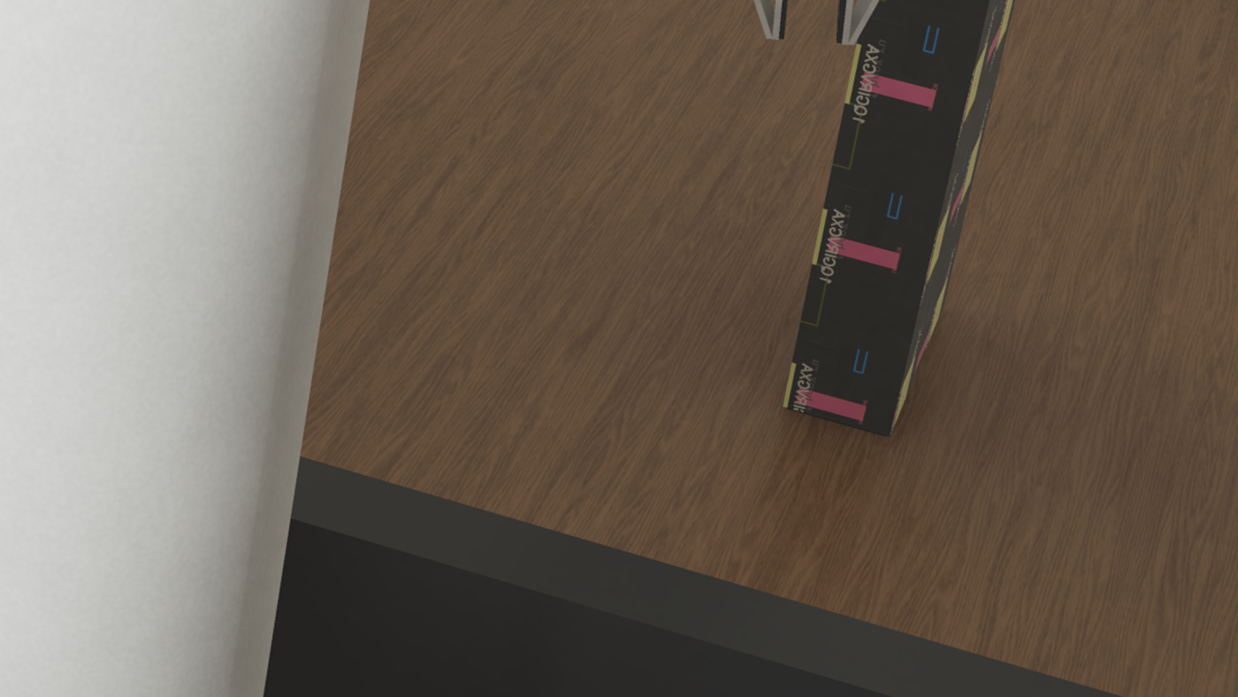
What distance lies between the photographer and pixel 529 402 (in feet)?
8.195

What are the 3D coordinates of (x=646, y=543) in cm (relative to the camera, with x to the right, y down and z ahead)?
(2.3, 16.3, 234.2)

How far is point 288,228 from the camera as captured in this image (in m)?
0.347

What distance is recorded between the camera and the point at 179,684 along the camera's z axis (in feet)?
1.211

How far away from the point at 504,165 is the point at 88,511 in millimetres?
2525

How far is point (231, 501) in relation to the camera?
361 mm

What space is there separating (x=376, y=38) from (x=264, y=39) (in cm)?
276.6

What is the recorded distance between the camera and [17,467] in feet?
1.131

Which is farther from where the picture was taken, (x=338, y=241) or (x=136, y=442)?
(x=338, y=241)

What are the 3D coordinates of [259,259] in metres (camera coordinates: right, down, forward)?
(-0.044, -0.011, 0.346)

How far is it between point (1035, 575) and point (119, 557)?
2076mm

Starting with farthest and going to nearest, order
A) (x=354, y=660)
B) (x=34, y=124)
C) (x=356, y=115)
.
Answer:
1. (x=356, y=115)
2. (x=354, y=660)
3. (x=34, y=124)

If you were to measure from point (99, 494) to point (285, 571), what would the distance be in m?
0.194

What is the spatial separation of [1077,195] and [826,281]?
2.004 ft

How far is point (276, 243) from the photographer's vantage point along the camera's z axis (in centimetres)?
34.7

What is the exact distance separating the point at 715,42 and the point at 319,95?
9.388 ft

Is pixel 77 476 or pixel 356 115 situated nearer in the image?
pixel 77 476

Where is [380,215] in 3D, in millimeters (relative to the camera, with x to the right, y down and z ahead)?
(-233, -130, 2744)

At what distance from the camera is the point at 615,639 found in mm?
526

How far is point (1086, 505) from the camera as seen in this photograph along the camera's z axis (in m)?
2.483

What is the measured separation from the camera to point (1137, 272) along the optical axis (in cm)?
285.9

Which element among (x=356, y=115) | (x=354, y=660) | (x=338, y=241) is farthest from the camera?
(x=356, y=115)

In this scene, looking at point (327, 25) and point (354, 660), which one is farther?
point (354, 660)
